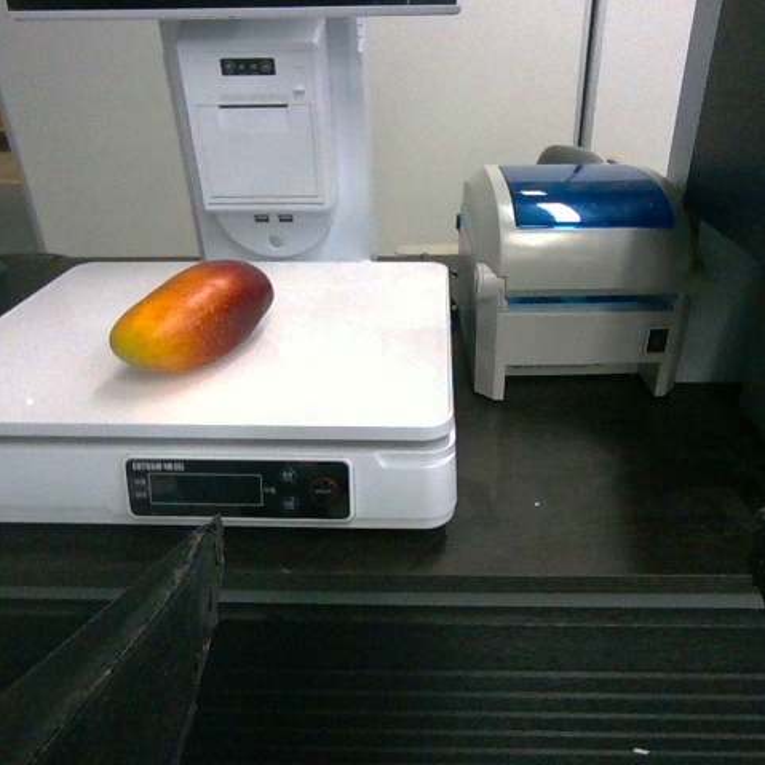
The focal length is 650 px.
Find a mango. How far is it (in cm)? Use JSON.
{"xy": [190, 313], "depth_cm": 39.6}
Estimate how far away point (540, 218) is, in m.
0.497
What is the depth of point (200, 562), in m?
0.090
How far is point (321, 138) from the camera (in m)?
0.588
